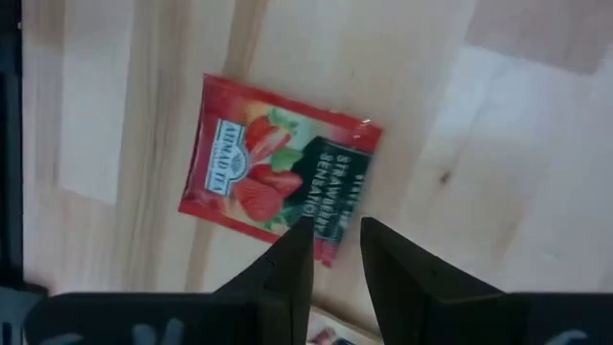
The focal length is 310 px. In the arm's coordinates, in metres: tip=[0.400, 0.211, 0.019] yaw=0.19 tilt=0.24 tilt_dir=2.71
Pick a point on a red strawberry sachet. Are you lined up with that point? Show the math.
Red strawberry sachet: at (283, 151)
Going straight down, the gripper lands at: (343, 206)
Offset right in the image ~ -0.025 m
Offset up in the image ~ 0.023 m
Image right, in the arm's axes = (cos(yaw), sin(yaw)) = (cos(0.19), sin(0.19)) = (0.982, 0.189)
Image up, in the arm's axes = (-sin(yaw), cos(yaw)) = (-0.189, 0.982)
Move = offset right * image right + offset up * image up = -0.025 * (0.982, 0.189) + 0.023 * (-0.189, 0.982) = (-0.029, 0.018) m
Goal = tip + move = (0.400, 0.211) + (-0.029, 0.018) = (0.371, 0.229) m
Distance to move = sqrt((-0.029)**2 + 0.018**2) = 0.034 m
Lined up (within 0.02 m)? 0.034 >= 0.02, so no
